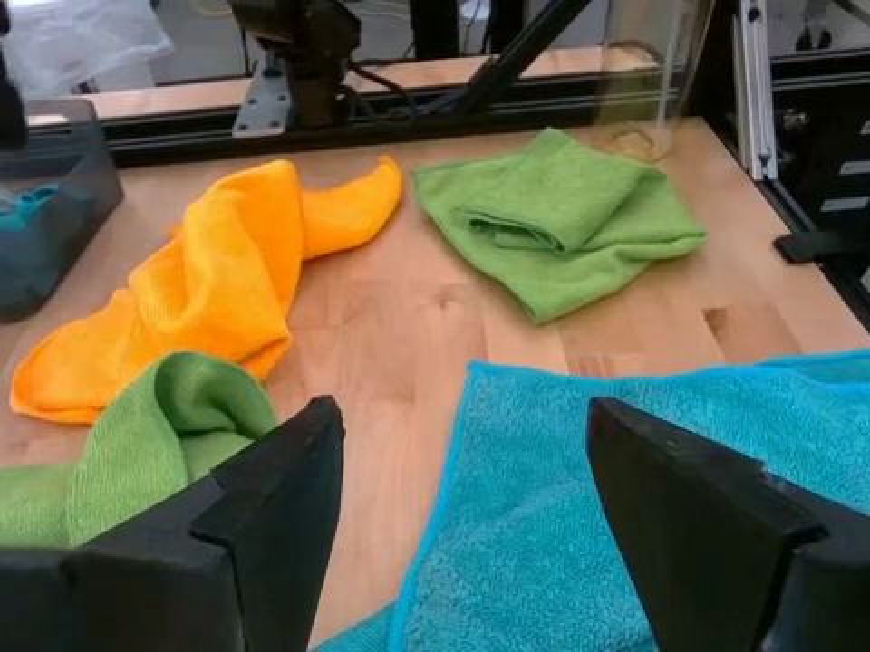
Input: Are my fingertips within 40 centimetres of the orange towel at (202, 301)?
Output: yes
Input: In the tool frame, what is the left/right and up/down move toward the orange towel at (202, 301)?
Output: Move the gripper 12.9 centimetres to the left and 4.2 centimetres down.
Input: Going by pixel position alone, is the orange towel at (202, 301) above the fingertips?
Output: Yes.
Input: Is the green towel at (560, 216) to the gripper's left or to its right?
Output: Right, judging by the image.
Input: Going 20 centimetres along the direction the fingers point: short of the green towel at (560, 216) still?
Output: yes
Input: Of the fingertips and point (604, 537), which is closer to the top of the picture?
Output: The fingertips are closer to the top edge than point (604, 537).
